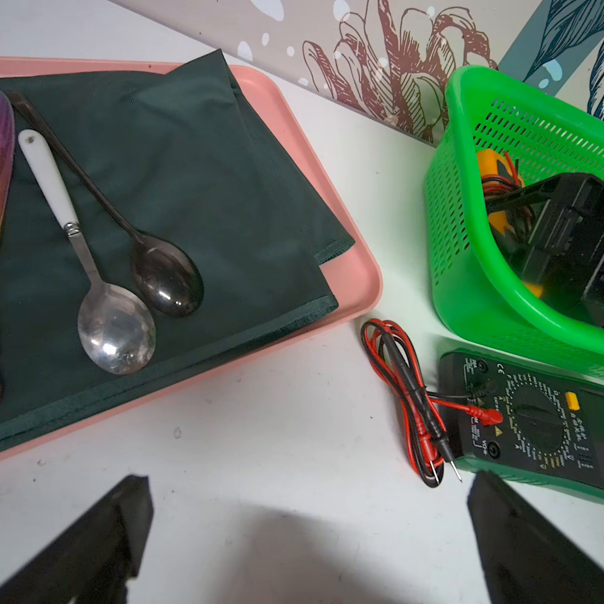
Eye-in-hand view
Operator: Relative to the point where the closed fingertips meet, find the position of the green multimeter along the camera axes x right, y down, z forward. Give the answer in cm.
Robot: 18.5, 4.8, 15.2
